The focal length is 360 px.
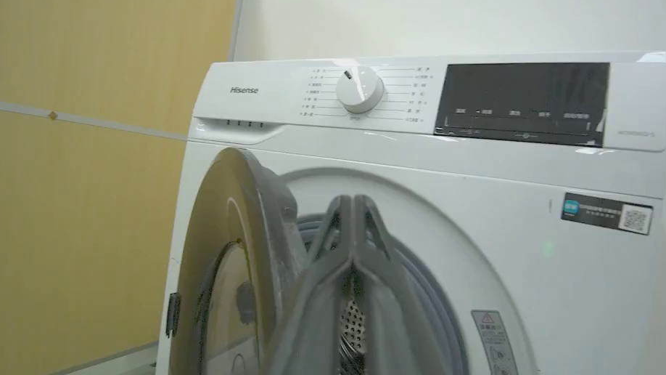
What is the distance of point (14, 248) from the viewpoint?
88.1 cm

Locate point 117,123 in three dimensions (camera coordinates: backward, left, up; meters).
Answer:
(-1.055, 0.634, 0.186)

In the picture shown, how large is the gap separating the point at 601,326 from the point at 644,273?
0.191ft

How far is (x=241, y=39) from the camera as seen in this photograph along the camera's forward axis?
1.316 meters

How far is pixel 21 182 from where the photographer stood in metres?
0.880

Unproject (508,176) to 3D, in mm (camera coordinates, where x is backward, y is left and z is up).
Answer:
(-345, -174, 11)

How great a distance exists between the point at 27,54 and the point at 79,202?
0.389 m

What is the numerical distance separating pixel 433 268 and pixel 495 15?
768 mm

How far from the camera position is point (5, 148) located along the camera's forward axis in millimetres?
847

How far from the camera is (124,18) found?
3.388ft

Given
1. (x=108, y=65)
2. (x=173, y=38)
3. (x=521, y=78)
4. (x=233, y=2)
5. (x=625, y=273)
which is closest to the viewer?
(x=625, y=273)

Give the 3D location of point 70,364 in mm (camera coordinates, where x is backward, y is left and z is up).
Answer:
(-1006, 747, -502)

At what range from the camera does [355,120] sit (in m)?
0.438

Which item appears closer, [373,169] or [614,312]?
[614,312]

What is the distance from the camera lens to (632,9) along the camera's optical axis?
716 mm

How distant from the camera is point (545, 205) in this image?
12.89 inches

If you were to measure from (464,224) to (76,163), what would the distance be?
1.043 meters

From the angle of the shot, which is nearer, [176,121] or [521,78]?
[521,78]

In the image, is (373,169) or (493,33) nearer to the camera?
(373,169)

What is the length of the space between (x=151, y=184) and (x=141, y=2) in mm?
551

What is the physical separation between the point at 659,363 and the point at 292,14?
1331 millimetres

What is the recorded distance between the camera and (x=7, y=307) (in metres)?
0.876

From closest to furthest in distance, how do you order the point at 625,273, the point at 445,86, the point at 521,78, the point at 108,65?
the point at 625,273, the point at 521,78, the point at 445,86, the point at 108,65
